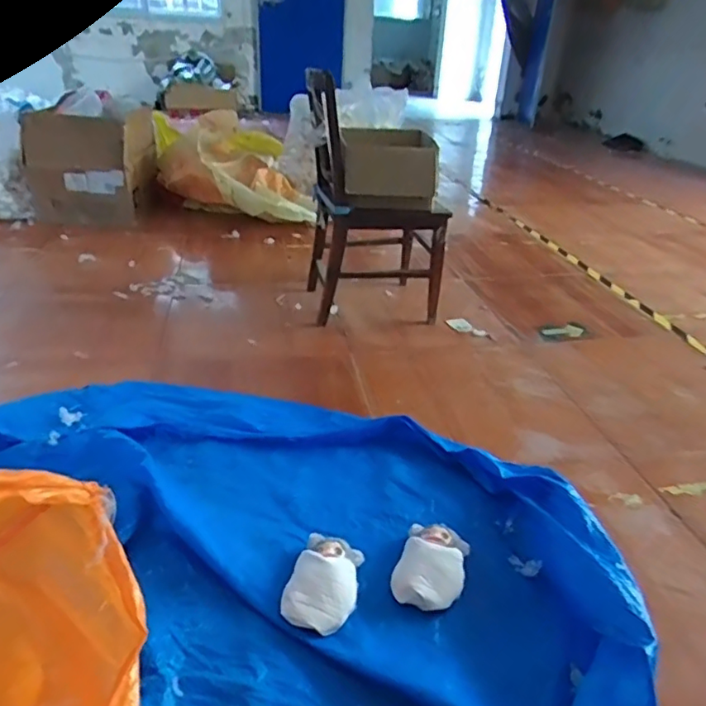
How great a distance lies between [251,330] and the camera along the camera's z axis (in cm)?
184.3

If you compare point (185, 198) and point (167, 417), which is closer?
point (167, 417)

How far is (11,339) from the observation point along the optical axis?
1859 mm

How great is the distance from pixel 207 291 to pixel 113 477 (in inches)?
36.61

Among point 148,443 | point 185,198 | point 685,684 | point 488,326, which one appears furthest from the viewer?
point 185,198

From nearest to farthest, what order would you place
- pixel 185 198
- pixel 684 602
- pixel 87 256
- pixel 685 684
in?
1. pixel 685 684
2. pixel 684 602
3. pixel 87 256
4. pixel 185 198

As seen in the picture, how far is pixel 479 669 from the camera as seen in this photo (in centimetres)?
90.2

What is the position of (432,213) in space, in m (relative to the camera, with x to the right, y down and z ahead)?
(0.245, -0.428, 1.736)

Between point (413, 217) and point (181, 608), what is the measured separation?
4.225 feet

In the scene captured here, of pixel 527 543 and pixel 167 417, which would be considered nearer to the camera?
pixel 527 543

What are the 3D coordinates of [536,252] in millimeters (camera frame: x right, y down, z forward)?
(825, -450, 2533)

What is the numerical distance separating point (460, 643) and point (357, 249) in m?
1.669

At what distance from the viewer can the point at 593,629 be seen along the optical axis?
35.36 inches

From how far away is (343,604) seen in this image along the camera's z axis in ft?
3.149

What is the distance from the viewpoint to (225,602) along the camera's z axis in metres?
0.981

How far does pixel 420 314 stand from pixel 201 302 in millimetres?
830

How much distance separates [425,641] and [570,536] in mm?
321

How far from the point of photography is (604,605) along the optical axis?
0.899m

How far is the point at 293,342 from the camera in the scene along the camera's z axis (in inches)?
71.92

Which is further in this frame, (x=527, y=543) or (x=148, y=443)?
(x=148, y=443)

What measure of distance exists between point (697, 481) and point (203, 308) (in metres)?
1.554

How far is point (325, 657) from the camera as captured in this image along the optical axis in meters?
0.909

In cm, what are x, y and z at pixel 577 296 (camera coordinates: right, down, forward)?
(86.3, -21.8, 217.2)
